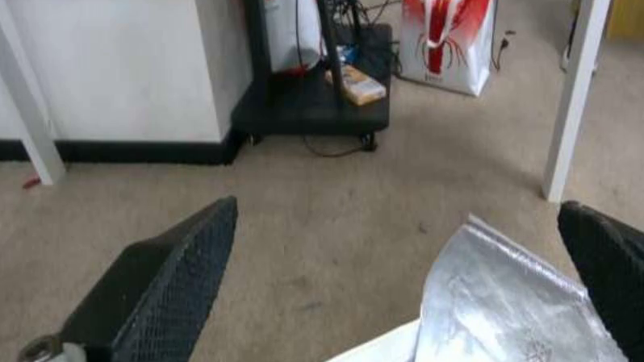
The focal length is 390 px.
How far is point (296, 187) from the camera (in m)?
0.925
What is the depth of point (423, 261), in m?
0.749
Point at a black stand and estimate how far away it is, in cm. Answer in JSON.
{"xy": [279, 105], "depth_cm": 105.2}
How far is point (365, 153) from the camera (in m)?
1.022
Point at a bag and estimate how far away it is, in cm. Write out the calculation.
Location: (446, 36)
Edge pixels: (402, 18), (492, 24)
Apparent span = √((492 - 402)² + (24 - 18)²) = 90 px
True span ≈ 28.0 cm
Distance from the camera = focal length × true span / apparent span = 390 × 28.0 / 90 = 121.3 cm
